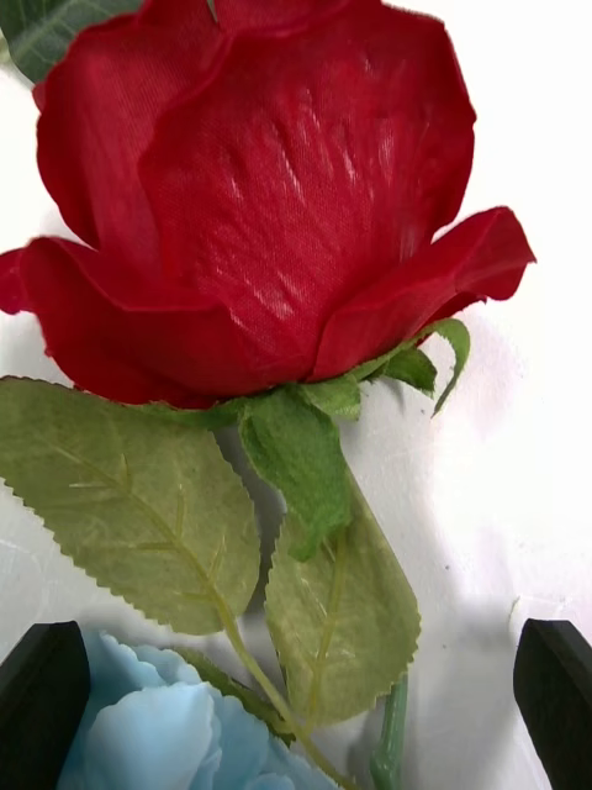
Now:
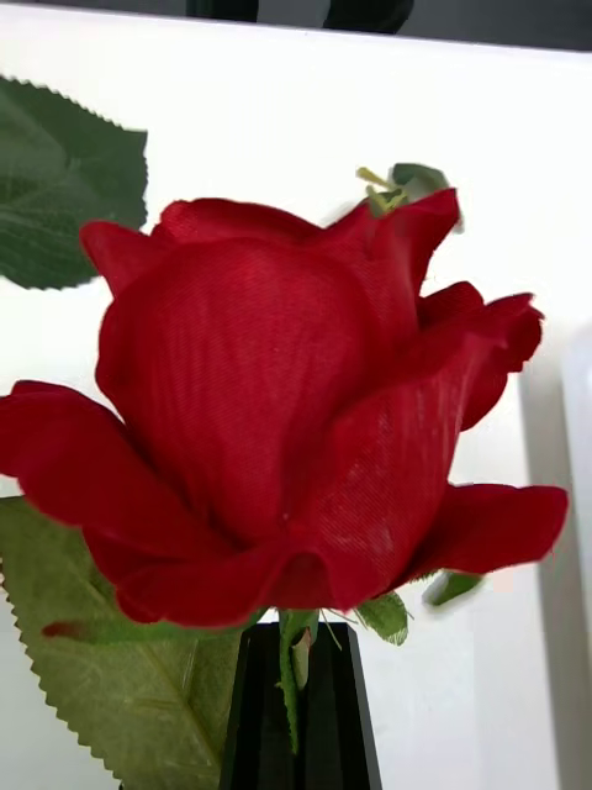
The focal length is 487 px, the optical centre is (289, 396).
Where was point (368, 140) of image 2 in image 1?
out of view
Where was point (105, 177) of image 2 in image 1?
out of view
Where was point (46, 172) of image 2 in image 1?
out of view
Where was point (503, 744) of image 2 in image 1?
out of view
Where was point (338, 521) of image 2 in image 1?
moved
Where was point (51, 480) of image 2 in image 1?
on the gripper
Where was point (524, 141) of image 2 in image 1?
out of view
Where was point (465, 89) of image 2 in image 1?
out of view
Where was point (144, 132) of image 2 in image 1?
out of view
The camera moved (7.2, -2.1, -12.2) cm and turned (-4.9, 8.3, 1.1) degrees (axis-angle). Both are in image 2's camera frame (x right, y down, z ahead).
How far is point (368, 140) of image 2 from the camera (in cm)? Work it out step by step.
Same point in image 1: out of view, so can't triangulate
Depth by eye ≈ 27.2 cm
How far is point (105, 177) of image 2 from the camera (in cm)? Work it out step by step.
Same point in image 1: out of view, so can't triangulate
Depth by eye ≈ 23.1 cm
